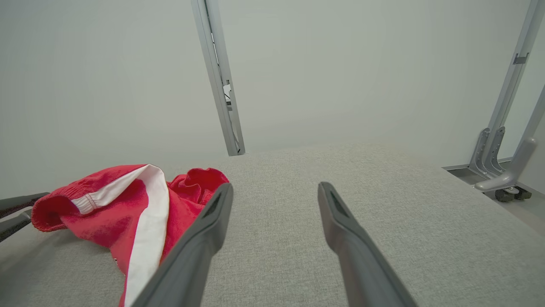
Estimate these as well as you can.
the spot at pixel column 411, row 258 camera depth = 21cm
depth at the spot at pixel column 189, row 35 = 61cm
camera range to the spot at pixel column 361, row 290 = 6cm
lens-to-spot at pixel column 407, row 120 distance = 77cm
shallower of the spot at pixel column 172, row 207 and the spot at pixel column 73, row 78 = the spot at pixel column 172, row 207
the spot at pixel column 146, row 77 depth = 65cm
